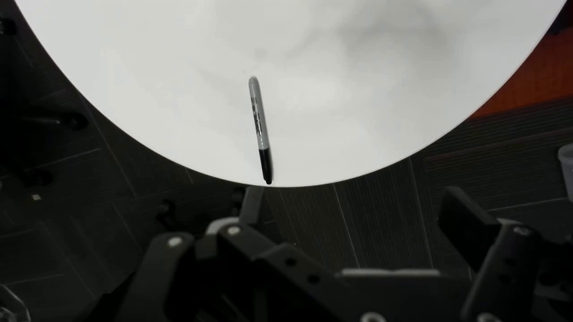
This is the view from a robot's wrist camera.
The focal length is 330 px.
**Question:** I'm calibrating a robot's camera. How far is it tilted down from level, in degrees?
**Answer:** 65

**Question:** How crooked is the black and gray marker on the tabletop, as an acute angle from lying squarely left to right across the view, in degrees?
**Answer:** 84

